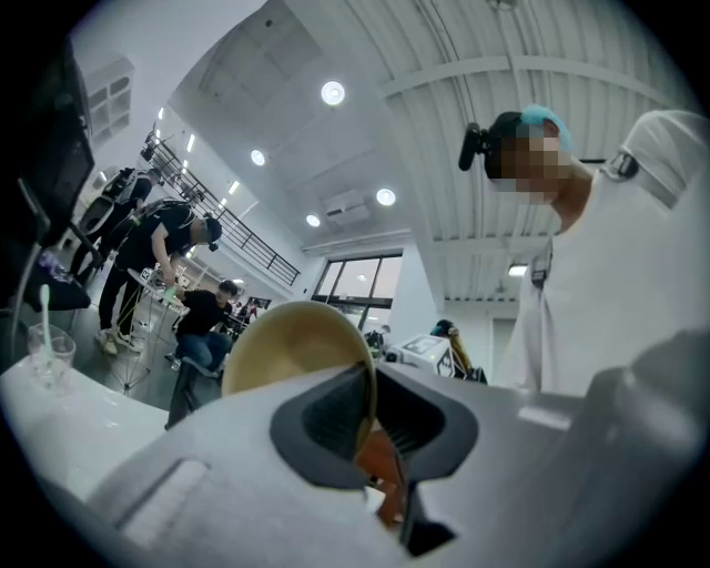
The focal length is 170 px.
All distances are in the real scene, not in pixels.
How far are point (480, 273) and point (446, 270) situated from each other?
63.6cm

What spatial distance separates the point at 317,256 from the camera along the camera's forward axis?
737.2 centimetres

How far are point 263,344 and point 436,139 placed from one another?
200.7 centimetres

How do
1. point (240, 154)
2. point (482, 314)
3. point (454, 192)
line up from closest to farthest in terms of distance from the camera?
point (454, 192), point (482, 314), point (240, 154)

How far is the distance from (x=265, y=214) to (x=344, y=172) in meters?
3.643

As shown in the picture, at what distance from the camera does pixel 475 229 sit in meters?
1.982

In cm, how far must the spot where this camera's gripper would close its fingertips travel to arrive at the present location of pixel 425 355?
13.2

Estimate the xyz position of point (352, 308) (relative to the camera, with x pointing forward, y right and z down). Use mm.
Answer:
(5475, -387, 896)

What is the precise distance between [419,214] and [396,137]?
0.885 metres

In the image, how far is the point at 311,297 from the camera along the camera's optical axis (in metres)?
6.268

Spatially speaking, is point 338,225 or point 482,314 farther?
point 338,225

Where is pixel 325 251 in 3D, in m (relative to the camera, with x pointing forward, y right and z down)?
(6.985, -1.637, -1.313)

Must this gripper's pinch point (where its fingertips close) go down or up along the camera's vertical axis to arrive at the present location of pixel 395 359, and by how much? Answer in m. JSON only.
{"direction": "down", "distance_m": 0.065}

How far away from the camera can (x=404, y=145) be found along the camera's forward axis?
1.373 meters

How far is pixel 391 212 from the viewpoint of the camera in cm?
544.2

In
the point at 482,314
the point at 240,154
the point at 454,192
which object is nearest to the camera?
the point at 454,192

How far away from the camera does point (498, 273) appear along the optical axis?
2.498m

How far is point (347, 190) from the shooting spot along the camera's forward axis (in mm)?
5283

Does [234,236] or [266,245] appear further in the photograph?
[266,245]

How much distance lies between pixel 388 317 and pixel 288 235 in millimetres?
5558

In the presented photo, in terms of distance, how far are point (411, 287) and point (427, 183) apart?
10.186ft

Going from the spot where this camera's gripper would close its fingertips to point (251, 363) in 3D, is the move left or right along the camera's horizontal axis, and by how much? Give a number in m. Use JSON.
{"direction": "left", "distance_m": 0.106}

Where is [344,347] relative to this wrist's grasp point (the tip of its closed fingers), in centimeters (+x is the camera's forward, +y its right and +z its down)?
(2.2, -2.4, 0.1)

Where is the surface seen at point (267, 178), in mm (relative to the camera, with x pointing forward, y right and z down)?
(5186, -3596, -3898)

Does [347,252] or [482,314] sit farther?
[347,252]

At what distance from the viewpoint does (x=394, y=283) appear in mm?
5221

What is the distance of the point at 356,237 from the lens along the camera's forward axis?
6026 mm
